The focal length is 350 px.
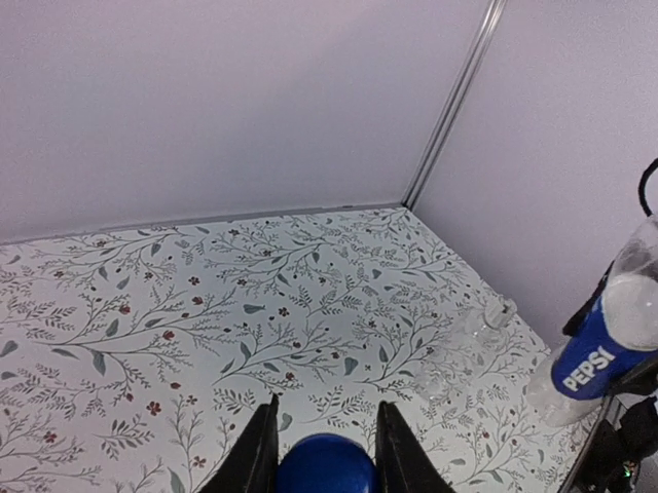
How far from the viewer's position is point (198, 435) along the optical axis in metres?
0.323

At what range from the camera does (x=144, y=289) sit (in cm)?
45.4

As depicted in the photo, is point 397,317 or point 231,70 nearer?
point 231,70

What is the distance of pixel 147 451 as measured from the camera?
0.942 ft

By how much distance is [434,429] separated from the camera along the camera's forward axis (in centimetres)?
41.3

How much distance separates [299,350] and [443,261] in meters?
0.443

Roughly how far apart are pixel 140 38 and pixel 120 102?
0.098 metres

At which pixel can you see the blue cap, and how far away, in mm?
(324, 467), 66 mm

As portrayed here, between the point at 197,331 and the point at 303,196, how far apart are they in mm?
409

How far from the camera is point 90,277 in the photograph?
1.420 feet

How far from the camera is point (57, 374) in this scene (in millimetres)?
307

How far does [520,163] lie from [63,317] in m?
0.909

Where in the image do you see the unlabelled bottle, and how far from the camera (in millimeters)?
(463, 344), 488 millimeters

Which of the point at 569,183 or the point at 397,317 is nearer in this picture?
the point at 397,317

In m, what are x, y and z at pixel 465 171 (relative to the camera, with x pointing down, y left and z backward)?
(-0.180, -0.356, -0.834)

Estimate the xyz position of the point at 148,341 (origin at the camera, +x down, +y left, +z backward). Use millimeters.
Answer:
(126, 223, -393)

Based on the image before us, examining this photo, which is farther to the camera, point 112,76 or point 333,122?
point 333,122

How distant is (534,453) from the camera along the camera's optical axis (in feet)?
1.329

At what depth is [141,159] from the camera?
0.502 metres
